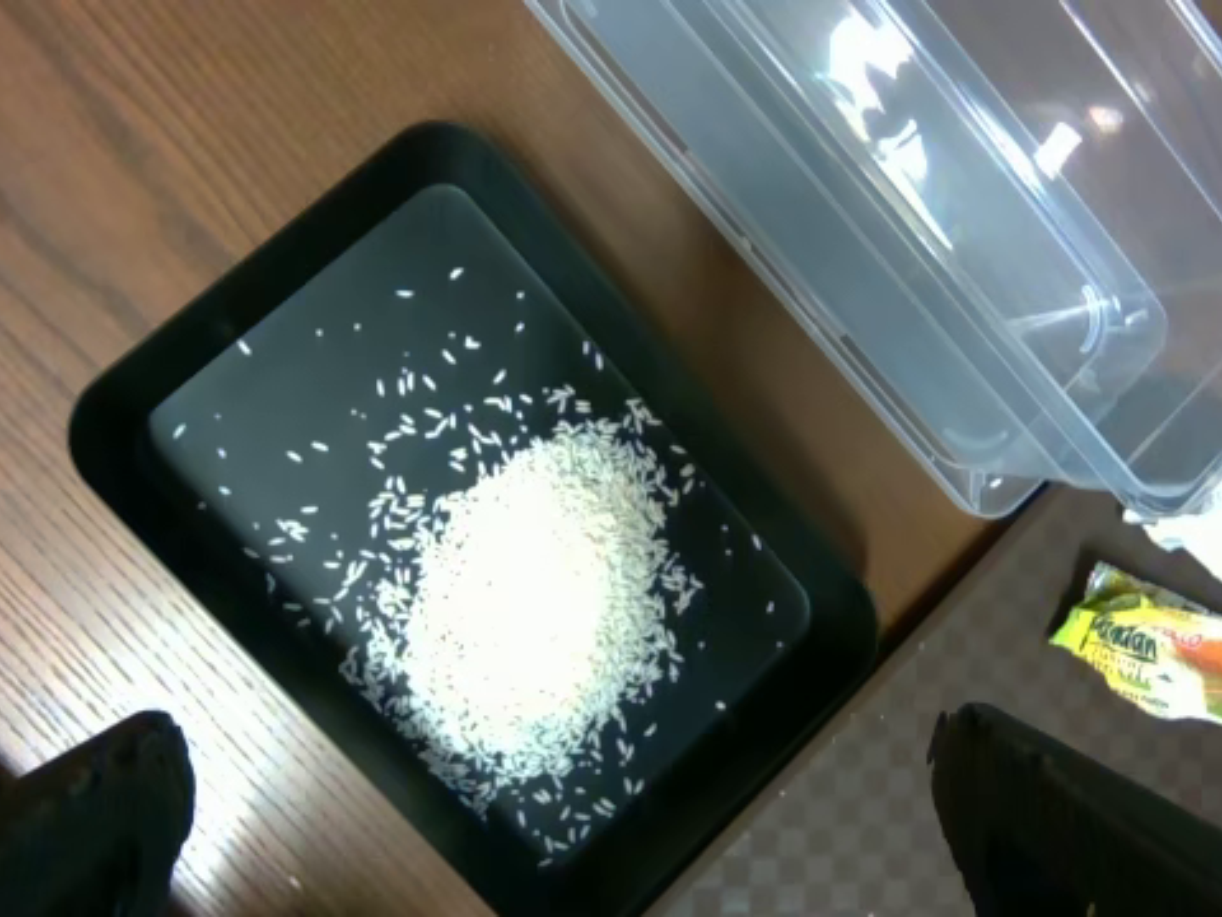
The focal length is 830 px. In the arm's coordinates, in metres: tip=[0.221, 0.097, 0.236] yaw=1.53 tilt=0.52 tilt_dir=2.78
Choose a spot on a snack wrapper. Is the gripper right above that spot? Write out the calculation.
Snack wrapper: at (1202, 666)
Where the gripper would land: (443, 561)
Offset right in the image ≈ 0.348 m
Offset up in the image ≈ -0.048 m
Image right, in the arm's axes = (cos(yaw), sin(yaw)) = (cos(1.53), sin(1.53)) = (0.041, 0.999)
Image up, in the arm's axes = (-sin(yaw), cos(yaw)) = (-0.999, 0.041)
Move = offset right · image right + offset up · image up = 0.348 · (0.041, 0.999) + (-0.048) · (-0.999, 0.041) = (0.062, 0.346) m
New position = tip + move = (0.221, 0.097) + (0.062, 0.346) = (0.283, 0.443) m
Length of the move = √(0.062² + 0.346²) = 0.352 m
Lined up (within 0.02 m)? 0.352 ≥ 0.02, so no
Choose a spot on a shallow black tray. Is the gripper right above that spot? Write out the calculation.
Shallow black tray: at (785, 661)
Where the gripper would land: (443, 561)
Offset right in the image ≈ 0.147 m
Offset up in the image ≈ -0.043 m
Image right, in the arm's axes = (cos(yaw), sin(yaw)) = (cos(1.53), sin(1.53)) = (0.041, 0.999)
Image up, in the arm's axes = (-sin(yaw), cos(yaw)) = (-0.999, 0.041)
Move = offset right · image right + offset up · image up = 0.147 · (0.041, 0.999) + (-0.043) · (-0.999, 0.041) = (0.049, 0.145) m
New position = tip + move = (0.221, 0.097) + (0.049, 0.145) = (0.270, 0.242) m
Length of the move = √(0.049² + 0.145²) = 0.153 m
Lined up (within 0.02 m)? 0.153 ≥ 0.02, so no
